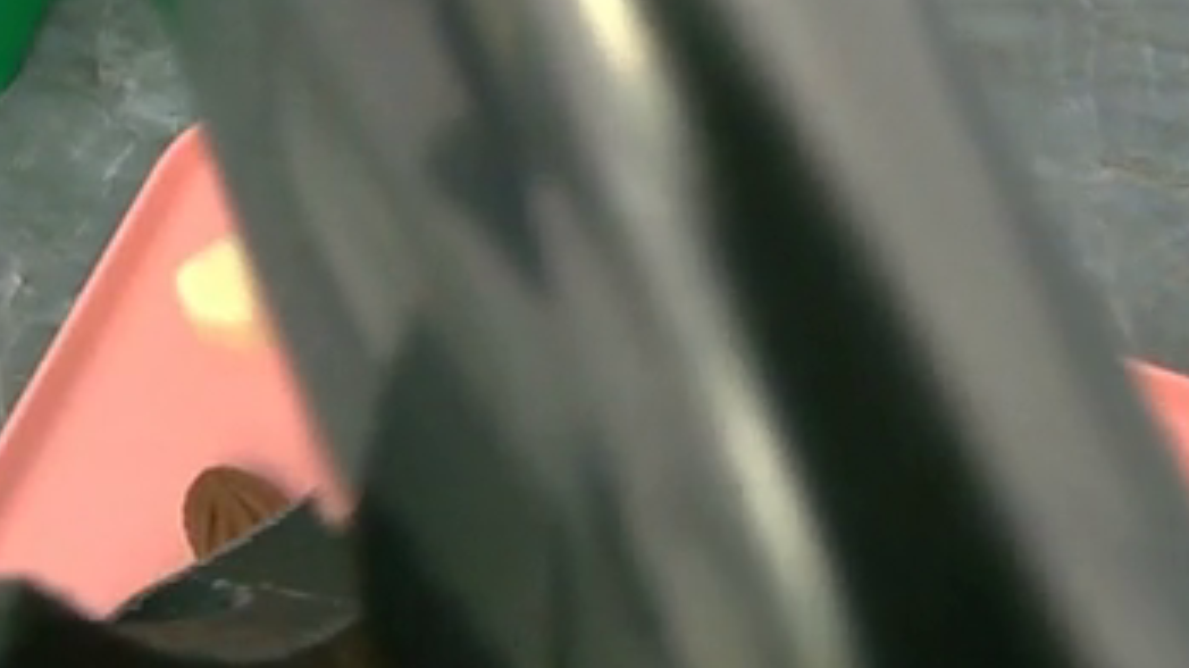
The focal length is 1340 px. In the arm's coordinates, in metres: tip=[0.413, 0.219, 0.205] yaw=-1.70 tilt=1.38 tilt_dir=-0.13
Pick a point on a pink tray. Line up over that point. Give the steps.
Pink tray: pixel (137, 403)
Where the gripper would land: (651, 642)
Error right in the image ≈ -0.127 m
Error up in the image ≈ 0.055 m
Image right, in the arm's axes = (cos(yaw), sin(yaw)) = (cos(-1.70), sin(-1.70)) = (-0.129, -0.992)
Image up, in the arm's axes = (-sin(yaw), cos(yaw)) = (0.992, -0.129)
Move = error right × image right + error up × image up = -0.127 × (-0.129, -0.992) + 0.055 × (0.992, -0.129) = (0.071, 0.119) m
Goal = tip + move = (0.413, 0.219) + (0.071, 0.119) = (0.484, 0.338) m
Distance to move = √(0.071² + 0.119²) = 0.139 m
Already lined up (within 0.02 m)? 0.139 ≥ 0.02, so no
